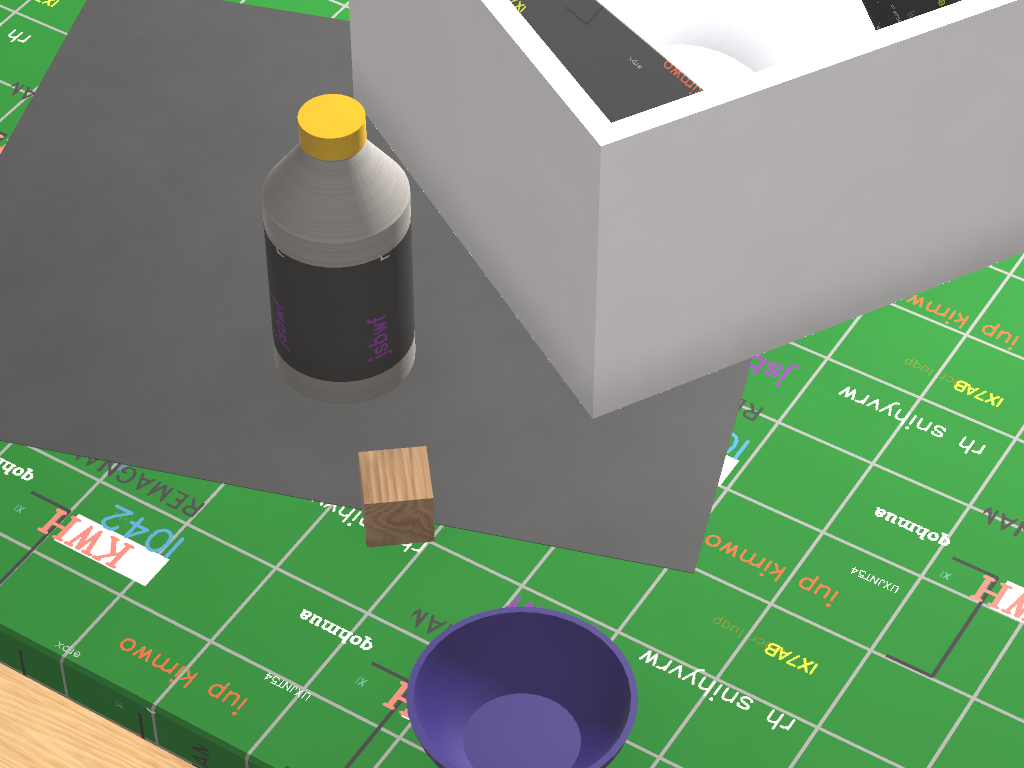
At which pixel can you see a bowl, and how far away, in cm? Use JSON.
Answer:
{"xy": [522, 693], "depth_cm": 124.8}

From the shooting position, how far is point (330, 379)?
4.460 ft

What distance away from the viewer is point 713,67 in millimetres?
1493

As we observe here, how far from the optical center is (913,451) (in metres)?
1.351

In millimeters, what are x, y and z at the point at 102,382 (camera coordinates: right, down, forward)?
(-194, -1, 1381)

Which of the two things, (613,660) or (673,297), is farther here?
(673,297)

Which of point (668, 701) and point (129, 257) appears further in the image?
point (129, 257)

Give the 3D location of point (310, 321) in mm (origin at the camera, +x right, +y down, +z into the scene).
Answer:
(-92, -29, 1335)

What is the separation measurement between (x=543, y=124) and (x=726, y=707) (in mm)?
269

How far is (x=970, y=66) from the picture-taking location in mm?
1326

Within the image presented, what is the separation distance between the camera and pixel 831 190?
52.65 inches

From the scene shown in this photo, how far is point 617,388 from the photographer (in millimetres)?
1358

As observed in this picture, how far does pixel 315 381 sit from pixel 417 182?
159 mm

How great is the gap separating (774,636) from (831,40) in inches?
14.22

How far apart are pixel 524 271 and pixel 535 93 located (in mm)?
118

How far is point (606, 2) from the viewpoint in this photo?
1.498m

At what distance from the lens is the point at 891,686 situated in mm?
1256

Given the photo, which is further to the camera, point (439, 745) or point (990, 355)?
point (990, 355)
